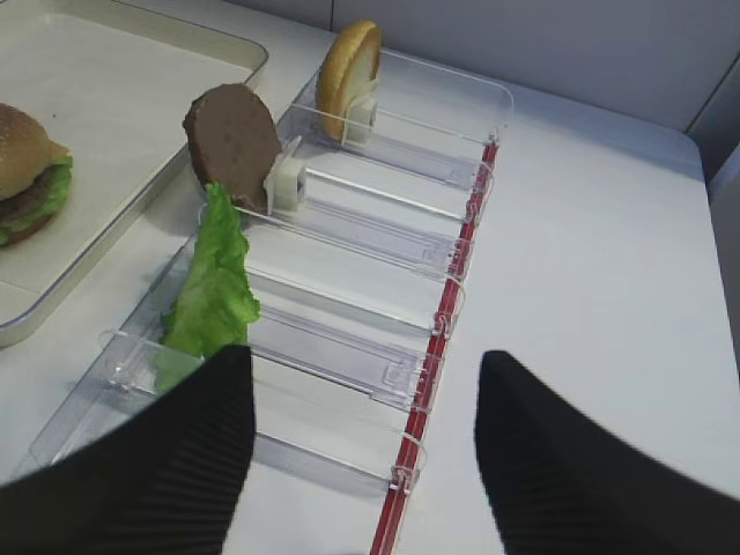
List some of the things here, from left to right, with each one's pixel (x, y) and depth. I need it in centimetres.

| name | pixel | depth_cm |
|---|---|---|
| brown burger patty | [30, 199] | 35.5 |
| hamburger | [35, 170] | 35.1 |
| green lettuce leaf | [58, 195] | 37.7 |
| beige tray | [113, 82] | 50.7 |
| green lettuce leaf | [214, 309] | 28.6 |
| brown burger patty | [234, 142] | 38.2 |

